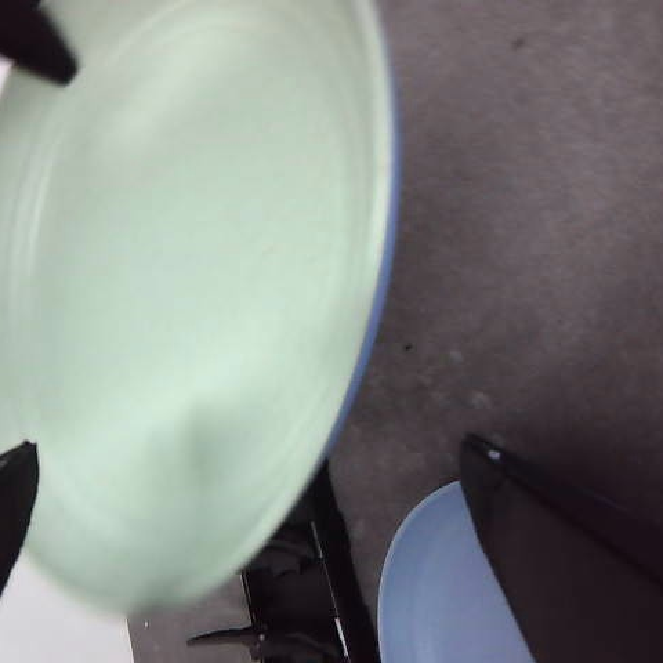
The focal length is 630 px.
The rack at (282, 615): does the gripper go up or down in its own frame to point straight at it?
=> In the tool frame, pointing straight at the rack at (282, 615) requires the gripper to move down.
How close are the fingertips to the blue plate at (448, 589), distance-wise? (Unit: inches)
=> About 10.6 in from the blue plate at (448, 589).
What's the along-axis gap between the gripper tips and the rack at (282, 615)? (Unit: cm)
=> 22.8 cm along the approach axis.
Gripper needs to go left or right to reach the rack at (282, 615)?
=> Going by the photo, right.
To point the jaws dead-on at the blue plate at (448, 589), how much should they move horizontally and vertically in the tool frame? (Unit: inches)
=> The gripper should go 4.3 in right and 7.2 in down.
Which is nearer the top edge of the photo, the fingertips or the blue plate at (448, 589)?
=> The fingertips are nearer the top of the photo than the blue plate at (448, 589).
